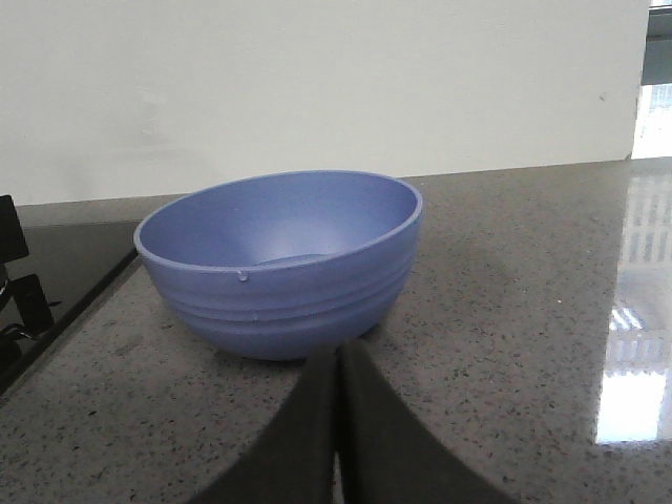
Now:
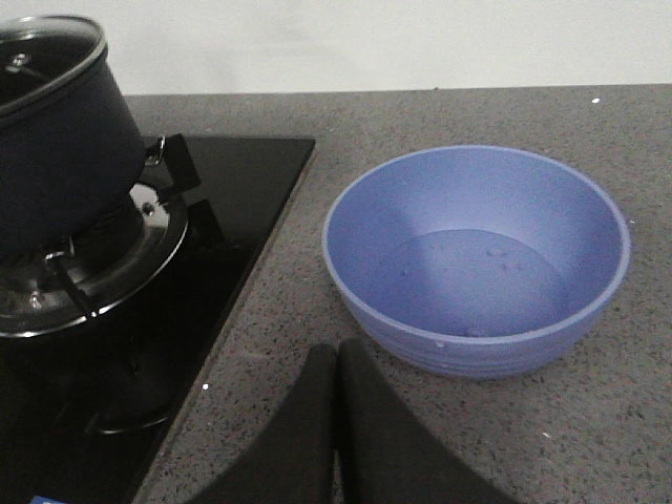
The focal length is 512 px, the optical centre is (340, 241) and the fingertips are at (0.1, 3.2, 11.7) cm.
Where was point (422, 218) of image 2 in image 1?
[259, 247]
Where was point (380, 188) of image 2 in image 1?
[208, 211]
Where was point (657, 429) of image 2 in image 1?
[482, 382]
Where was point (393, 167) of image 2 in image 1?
[219, 191]
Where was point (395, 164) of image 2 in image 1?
[221, 188]
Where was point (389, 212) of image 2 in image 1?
[221, 236]
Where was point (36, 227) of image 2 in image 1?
out of view
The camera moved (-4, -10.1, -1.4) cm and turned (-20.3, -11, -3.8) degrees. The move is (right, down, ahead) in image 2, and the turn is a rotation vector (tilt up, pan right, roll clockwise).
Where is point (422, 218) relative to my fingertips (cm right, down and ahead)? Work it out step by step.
In image 1: (259, 247)
Lens distortion: small
With the camera's turn undone = (259, 247) rotated by (20.3, 11, 3.8) degrees = (363, 57)
Disparity in y = 57 − 218 = -161 px
Pixels from centre = 57 − 241 = -184 px
Depth = (focal length × move down − pixels from centre × move ahead) / disparity = (512 × (-10.1) − (-184) × (-1.4)) / (-161) = (-5171.2 − 257.6) / (-161) = -5428.8 / (-161) = 33.7 cm
Right of the camera = (x − centre x) × depth / focal length = (422 − 340) × 33.7 / 512 = 5.4 cm
Down from the camera = (y − centre y) × depth / focal length = (218 − 241) × 33.7 / 512 = -1.5 cm
From the fingertips = (right, down, depth) − fingertips = (5.4, -1.5, 33.7) − (0.1, 3.2, 11.7) = (5.3, -4.7, 22.0) cm
Between the fingers? no
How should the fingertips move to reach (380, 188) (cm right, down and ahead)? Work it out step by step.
In image 1: (208, 211)
Lens distortion: small
With the camera's turn undone = (208, 211) rotated by (20.3, 11, 3.8) degrees = (312, 14)
Disparity in y = 14 − 188 = -174 px
Pixels from centre = 14 − 241 = -227 px
Depth = (focal length × move down − pixels from centre × move ahead) / disparity = (512 × (-10.1) − (-227) × (-1.4)) / (-174) = (-5171.2 − 317.8) / (-174) = -5489 / (-174) = 31.5 cm
Right of the camera = (x − centre x) × depth / focal length = (380 − 340) × 31.5 / 512 = 2.5 cm
Down from the camera = (y − centre y) × depth / focal length = (188 − 241) × 31.5 / 512 = -3.3 cm
From the fingertips = (right, down, depth) − fingertips = (2.5, -3.3, 31.5) − (0.1, 3.2, 11.7) = (2.4, -6.5, 19.8) cm
Between the fingers? no
